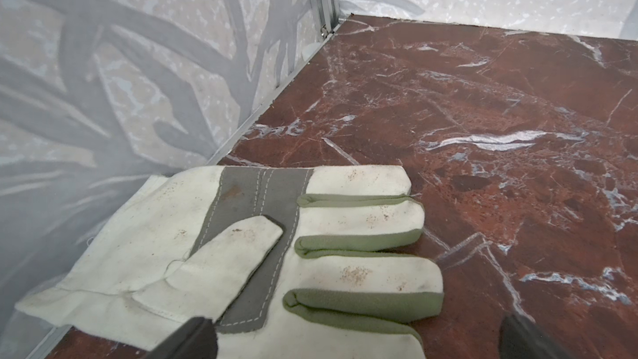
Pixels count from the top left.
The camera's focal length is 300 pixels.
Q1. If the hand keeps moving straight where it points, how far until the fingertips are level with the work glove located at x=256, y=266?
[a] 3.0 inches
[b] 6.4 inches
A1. [a]

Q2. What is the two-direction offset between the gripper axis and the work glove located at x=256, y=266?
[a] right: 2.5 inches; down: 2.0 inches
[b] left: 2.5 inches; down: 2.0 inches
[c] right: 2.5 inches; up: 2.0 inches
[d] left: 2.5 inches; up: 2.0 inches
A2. [b]

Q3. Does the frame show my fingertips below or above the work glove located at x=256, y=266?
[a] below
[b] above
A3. [a]

